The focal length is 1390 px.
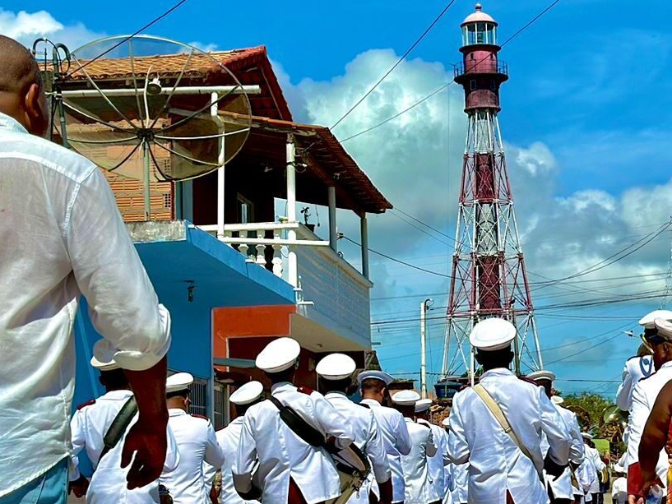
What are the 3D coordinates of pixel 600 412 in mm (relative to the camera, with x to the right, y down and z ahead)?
(12933, 7848, 67303)

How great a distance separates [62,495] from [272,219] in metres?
23.1

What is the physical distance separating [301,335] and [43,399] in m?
20.3

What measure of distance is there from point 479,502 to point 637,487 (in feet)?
5.45

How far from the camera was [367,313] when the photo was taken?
90.5 feet

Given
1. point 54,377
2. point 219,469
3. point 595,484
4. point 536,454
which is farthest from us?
point 595,484

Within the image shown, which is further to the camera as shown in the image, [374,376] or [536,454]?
[374,376]

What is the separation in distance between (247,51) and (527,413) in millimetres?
13227

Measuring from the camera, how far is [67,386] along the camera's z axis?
3238 millimetres

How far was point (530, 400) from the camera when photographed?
29.1 ft

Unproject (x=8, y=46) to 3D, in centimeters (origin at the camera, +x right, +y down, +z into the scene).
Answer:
(-78, -49, 344)

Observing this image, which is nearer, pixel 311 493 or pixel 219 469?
pixel 311 493

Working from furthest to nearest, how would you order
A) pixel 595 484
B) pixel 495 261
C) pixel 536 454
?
pixel 495 261 > pixel 595 484 > pixel 536 454

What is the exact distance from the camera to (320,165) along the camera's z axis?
2261cm

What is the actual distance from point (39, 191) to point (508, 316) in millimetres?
54261

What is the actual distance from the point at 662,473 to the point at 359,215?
699 inches

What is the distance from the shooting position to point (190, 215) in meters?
21.4

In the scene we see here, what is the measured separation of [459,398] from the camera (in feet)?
30.0

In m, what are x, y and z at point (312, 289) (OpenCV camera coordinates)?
(-0.37, 0.60, 22.12)

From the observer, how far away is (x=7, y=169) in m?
3.20

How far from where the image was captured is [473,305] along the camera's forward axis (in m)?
57.5

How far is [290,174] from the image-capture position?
65.5 feet

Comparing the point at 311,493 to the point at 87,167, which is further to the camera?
the point at 311,493
